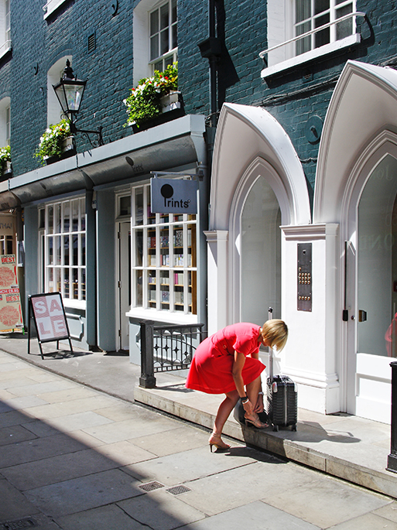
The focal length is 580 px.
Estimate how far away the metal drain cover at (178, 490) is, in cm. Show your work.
Edges: (166, 489), (191, 489)
True span ≈ 19.9 cm
Span in the image = 191 - 166 = 25 px
Depth = focal length × true span / span in the image = 580 × 19.9 / 25 = 461.7 cm
